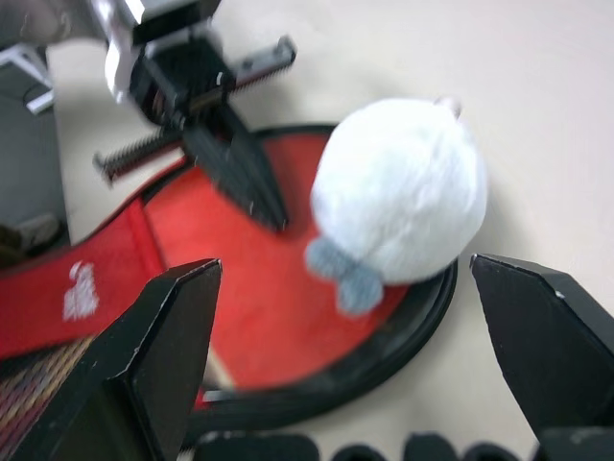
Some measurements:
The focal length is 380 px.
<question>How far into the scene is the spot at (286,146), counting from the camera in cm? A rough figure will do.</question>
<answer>25</answer>
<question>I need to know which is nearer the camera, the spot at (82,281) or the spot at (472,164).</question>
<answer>spot at (472,164)</answer>
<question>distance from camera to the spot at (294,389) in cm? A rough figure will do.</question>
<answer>17</answer>
